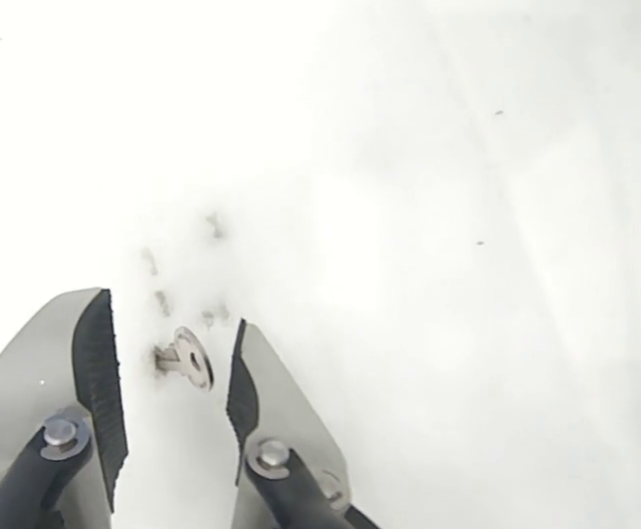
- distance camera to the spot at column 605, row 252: 16.2 centimeters
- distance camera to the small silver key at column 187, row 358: 15.4 centimeters
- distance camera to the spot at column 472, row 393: 15.7 centimeters
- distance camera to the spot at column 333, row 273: 15.9 centimeters
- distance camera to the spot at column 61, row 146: 15.9 centimeters
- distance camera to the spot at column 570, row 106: 16.4 centimeters
